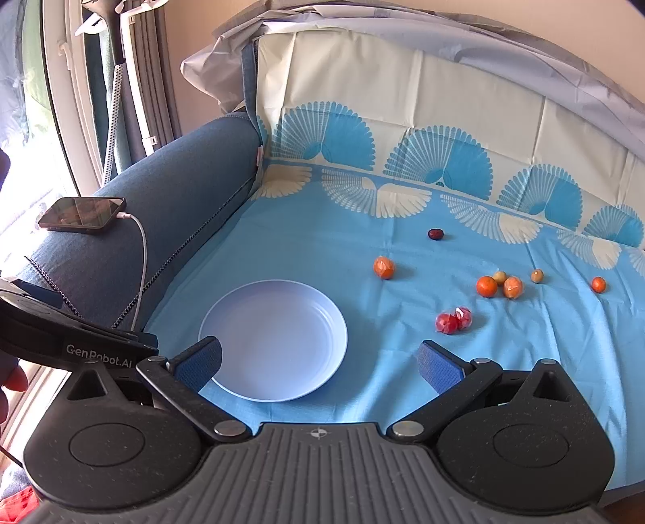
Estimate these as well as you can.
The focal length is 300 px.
Which is the more faraway one, the spot at pixel (451, 236) or the spot at pixel (99, 145)?
The spot at pixel (99, 145)
What is the Euclidean distance between the spot at pixel (451, 236) and the spot at pixel (98, 277)? No need to be exact.
~63 cm
Depth estimate for the spot at pixel (90, 115), please. No need to be exact.
~73 cm
dist the spot at pixel (305, 223) to the spot at pixel (198, 287)? No need to be exact.
~26 cm
I want to know how far the spot at pixel (305, 223) is from the camera. No need to be exact.
~61 cm
Determine the distance from the spot at pixel (99, 145) to the spot at pixel (90, 115). No need to be exact.
~15 cm
How far into the scene is the spot at pixel (198, 287), counting from the camera? No need to be exact.
~45 cm
